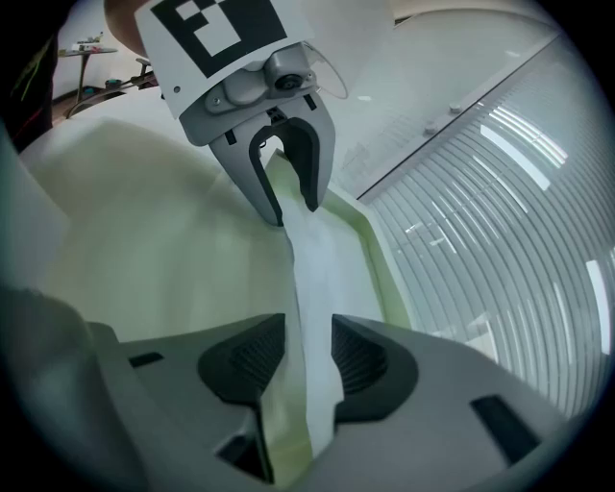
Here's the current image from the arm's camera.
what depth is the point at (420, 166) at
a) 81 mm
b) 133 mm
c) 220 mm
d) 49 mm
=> c)
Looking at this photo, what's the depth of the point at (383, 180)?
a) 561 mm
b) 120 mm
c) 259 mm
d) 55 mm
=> c)
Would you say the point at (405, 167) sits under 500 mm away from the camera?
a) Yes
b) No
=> a)
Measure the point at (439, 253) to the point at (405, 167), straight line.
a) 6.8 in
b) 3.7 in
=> a)
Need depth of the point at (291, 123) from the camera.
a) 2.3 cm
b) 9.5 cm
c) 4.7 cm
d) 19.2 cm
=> b)
